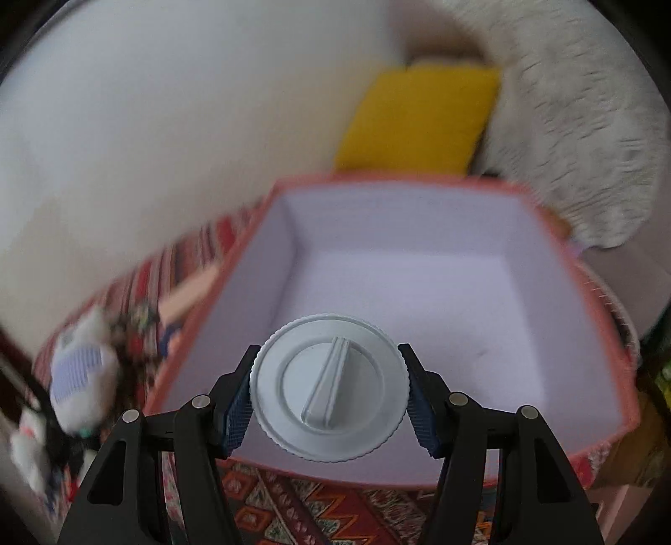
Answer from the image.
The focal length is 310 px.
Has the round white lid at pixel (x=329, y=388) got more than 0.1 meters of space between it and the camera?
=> no
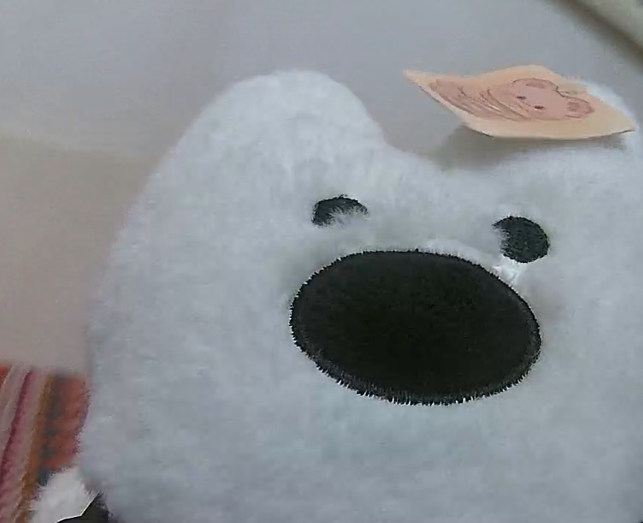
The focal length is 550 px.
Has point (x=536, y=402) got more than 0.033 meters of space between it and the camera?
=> yes
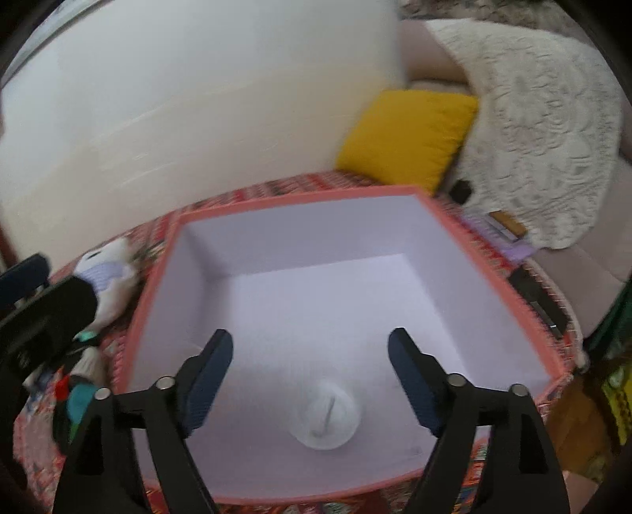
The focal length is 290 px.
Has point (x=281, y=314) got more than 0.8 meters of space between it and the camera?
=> no
